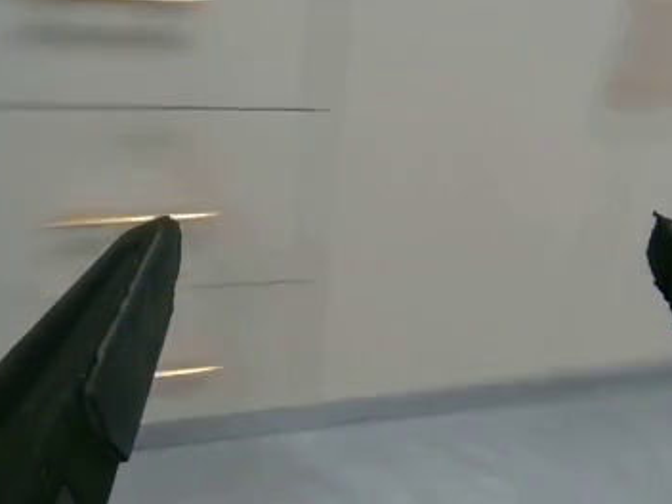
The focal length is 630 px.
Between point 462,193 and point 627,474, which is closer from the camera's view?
point 462,193

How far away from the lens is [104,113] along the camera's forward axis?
624 mm

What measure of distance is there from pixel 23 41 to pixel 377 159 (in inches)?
14.38

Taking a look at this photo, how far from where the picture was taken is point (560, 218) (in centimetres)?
82.3

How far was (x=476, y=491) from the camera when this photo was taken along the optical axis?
948mm

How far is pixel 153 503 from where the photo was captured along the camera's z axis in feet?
2.968

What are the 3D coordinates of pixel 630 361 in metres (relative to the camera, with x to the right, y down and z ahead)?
(0.498, 0.186, 1.022)

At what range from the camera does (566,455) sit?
1016mm

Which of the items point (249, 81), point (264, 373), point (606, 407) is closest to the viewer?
point (249, 81)

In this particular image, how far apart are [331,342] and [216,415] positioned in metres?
0.188

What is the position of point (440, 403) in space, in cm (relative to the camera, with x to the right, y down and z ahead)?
(16.5, 23.8, 97.0)

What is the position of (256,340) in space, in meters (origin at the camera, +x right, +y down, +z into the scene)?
(-0.100, 0.115, 0.817)

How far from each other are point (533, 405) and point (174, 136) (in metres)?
0.785

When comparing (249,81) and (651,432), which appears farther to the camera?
(651,432)

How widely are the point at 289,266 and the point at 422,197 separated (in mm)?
183

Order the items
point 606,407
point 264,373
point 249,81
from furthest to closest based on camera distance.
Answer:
point 606,407
point 264,373
point 249,81

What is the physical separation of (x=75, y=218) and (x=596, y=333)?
76.3 cm

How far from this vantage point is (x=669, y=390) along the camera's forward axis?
3.786ft

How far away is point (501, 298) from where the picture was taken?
2.873 ft

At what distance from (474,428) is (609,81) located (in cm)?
60.8

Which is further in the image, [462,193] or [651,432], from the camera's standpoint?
[651,432]

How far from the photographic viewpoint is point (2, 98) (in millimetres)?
598

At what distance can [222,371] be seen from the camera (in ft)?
2.721
